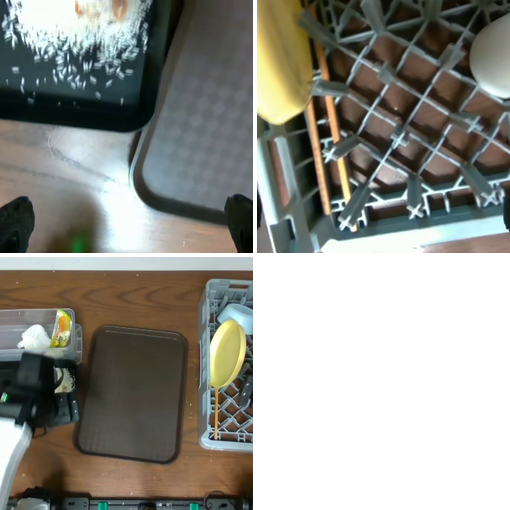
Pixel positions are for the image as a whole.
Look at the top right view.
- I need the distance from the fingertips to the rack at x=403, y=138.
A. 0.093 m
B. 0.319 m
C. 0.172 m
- C
